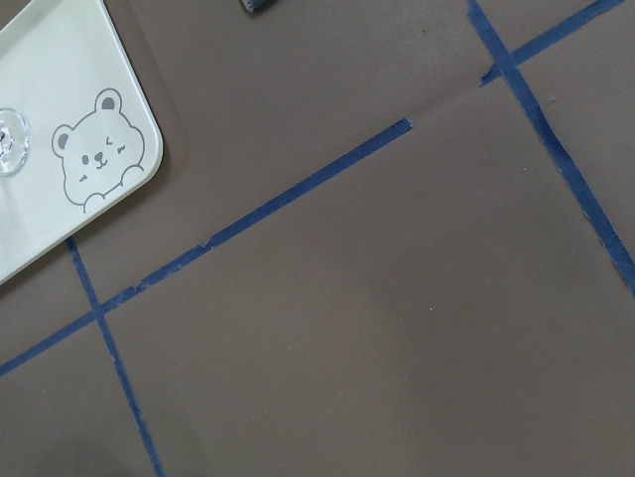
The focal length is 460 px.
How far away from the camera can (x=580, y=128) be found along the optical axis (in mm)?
291

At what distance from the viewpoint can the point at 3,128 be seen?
0.465 m

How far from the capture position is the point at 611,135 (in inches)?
11.21

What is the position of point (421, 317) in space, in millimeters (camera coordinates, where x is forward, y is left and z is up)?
(324, -72, -57)

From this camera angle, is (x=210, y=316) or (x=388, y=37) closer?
(x=388, y=37)

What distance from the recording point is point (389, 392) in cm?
33.2

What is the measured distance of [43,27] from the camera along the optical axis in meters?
0.451

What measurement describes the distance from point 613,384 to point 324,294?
0.196 metres

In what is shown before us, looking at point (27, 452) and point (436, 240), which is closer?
point (436, 240)

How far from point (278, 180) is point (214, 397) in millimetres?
188

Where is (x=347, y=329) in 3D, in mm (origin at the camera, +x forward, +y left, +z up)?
(343, -22, -69)

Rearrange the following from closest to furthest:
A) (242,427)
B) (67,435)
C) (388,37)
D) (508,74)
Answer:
(508,74) < (388,37) < (242,427) < (67,435)

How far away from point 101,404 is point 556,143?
0.433m

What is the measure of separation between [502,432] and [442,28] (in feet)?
0.915

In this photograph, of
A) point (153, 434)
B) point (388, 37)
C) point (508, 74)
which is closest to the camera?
point (508, 74)

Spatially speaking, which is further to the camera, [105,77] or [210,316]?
[105,77]

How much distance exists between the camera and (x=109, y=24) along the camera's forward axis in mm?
417

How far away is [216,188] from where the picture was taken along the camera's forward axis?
1.255 feet

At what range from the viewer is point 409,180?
0.328 m

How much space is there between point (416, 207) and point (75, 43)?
35.9 centimetres

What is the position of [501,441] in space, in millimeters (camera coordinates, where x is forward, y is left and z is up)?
(305, -122, -136)

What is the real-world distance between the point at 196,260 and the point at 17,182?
0.226 metres

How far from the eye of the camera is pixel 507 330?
0.305m
